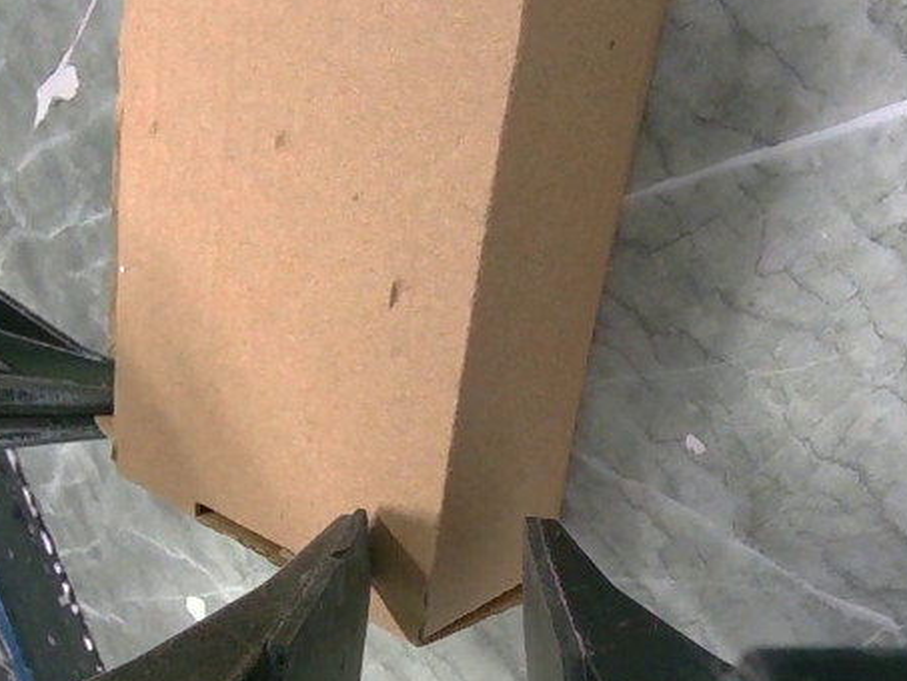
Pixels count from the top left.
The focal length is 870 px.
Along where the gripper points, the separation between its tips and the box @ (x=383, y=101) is 4.2 cm.
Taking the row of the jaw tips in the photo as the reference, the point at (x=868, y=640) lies below it.
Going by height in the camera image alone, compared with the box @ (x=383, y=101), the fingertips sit lower.
